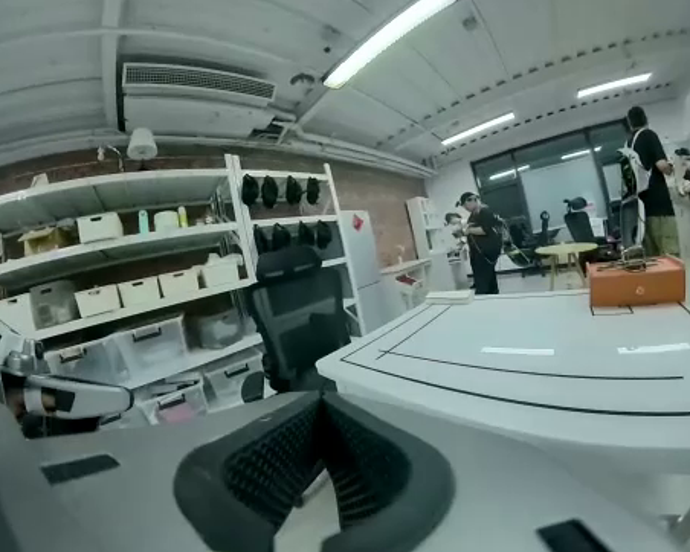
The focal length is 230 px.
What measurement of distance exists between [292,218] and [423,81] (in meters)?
2.428

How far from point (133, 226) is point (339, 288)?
186.3 centimetres

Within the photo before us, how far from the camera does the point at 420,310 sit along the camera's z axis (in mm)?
779

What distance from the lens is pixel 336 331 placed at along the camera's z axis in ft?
3.915

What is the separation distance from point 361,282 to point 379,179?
252.8cm

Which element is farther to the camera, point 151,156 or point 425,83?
point 425,83

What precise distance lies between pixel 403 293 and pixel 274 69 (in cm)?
294.0

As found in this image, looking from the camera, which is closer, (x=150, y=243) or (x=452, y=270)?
(x=150, y=243)

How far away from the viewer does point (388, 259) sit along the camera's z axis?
3.896 meters

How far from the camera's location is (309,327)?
3.820 ft

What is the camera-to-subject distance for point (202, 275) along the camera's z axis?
4.825 ft

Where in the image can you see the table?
(634, 381)

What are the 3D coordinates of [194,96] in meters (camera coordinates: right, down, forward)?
(-1.251, -1.548, 1.426)

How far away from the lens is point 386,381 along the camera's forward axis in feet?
1.256

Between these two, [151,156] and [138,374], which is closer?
[138,374]

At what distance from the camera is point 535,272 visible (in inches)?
155.22

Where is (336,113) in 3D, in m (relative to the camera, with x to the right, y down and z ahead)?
(-0.084, -2.196, 2.729)

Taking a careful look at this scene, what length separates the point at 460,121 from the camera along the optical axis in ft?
10.842
